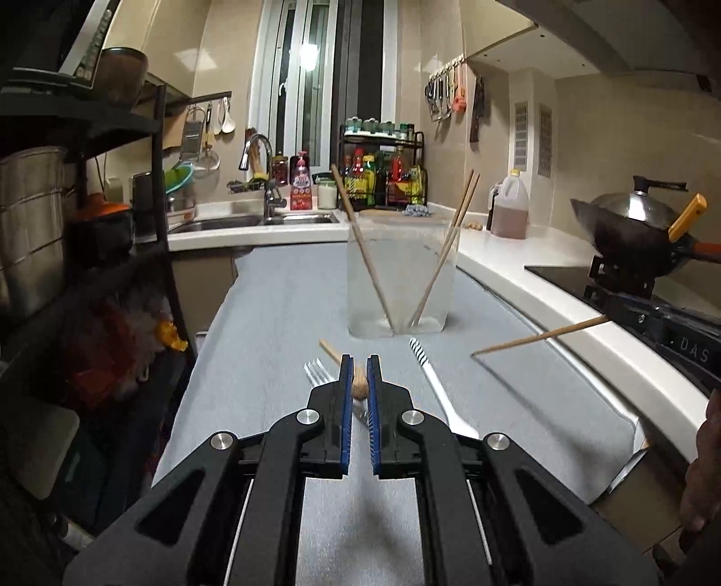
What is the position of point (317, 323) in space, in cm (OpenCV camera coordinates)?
(-6.4, 4.5, 40.5)

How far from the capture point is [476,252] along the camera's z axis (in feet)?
2.07

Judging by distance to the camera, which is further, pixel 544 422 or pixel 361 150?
pixel 361 150

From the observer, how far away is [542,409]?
23.8 centimetres

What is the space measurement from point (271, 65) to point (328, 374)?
5.283 feet

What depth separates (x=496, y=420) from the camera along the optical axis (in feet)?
0.77

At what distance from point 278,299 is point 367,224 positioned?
238mm

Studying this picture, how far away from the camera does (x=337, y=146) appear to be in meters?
1.31

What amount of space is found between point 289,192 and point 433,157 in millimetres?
711

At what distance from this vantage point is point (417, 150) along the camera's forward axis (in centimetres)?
125.3

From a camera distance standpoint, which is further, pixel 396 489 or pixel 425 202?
pixel 425 202

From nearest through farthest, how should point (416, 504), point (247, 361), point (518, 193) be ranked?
point (416, 504) < point (247, 361) < point (518, 193)

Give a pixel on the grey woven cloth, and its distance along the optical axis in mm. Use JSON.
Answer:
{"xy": [280, 315], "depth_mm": 423}

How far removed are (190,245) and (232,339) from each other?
1.846 feet

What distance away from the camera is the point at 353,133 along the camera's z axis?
1102 millimetres

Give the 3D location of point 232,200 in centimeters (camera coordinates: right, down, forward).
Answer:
(-64.2, -46.3, 122.7)

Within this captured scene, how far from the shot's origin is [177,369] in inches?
28.37

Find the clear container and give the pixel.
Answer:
(397, 280)

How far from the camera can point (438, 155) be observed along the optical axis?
3.595 ft
